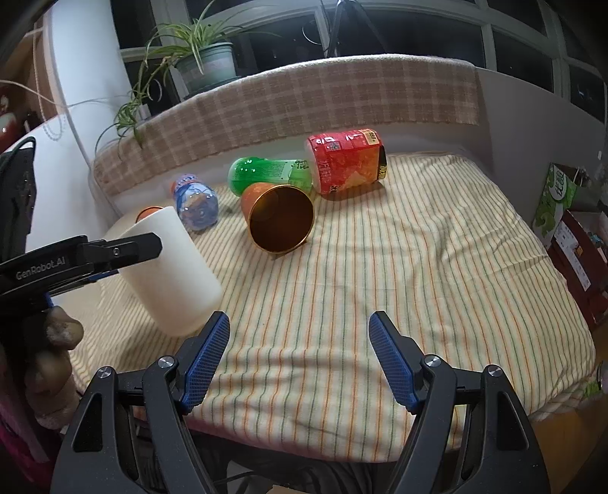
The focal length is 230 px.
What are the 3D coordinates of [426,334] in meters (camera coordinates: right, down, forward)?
(0.097, 0.063, 0.153)

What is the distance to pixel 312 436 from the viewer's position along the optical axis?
4.76 inches

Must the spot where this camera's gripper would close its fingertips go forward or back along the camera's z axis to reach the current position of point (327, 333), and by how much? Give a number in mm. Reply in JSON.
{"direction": "forward", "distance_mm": 49}

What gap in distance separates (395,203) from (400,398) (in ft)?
0.833

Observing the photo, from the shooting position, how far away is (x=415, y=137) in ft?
1.194

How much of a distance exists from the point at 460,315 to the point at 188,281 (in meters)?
0.220

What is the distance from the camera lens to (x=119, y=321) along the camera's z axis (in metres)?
0.232

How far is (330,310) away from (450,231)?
0.159 metres

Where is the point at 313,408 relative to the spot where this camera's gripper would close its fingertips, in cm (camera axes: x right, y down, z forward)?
(0.8, 7.0, 0.6)

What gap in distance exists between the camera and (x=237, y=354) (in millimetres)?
175

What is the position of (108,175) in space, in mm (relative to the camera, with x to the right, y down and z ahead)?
(-524, -212, 456)

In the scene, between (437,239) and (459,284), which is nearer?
(459,284)

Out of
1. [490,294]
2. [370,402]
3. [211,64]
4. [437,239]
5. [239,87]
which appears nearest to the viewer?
[370,402]

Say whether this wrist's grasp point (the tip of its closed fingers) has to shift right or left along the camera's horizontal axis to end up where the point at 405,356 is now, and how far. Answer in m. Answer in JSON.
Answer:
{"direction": "right", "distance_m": 0.038}

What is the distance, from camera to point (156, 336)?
206 mm

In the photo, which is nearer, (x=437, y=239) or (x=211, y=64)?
(x=437, y=239)

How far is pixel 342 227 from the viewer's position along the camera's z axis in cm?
26.9

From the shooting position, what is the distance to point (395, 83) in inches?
11.66

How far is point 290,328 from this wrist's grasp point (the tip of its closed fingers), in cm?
6.6

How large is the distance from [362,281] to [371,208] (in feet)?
0.383

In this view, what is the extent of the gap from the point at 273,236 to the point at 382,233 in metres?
0.123

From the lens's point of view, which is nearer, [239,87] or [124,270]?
[124,270]

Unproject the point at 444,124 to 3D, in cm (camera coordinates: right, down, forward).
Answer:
(27.4, -24.3, 33.1)

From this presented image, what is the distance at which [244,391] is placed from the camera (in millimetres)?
153

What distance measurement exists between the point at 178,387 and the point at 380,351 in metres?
0.084

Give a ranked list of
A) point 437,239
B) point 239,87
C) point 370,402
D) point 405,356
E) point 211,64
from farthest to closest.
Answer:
point 211,64
point 239,87
point 437,239
point 370,402
point 405,356

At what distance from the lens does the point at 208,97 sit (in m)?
0.341
